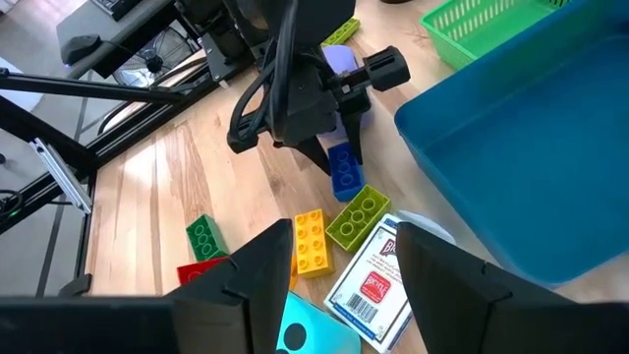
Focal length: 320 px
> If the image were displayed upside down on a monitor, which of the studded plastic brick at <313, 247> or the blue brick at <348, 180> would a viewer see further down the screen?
the blue brick
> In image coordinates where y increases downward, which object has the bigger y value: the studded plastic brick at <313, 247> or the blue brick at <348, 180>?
the studded plastic brick
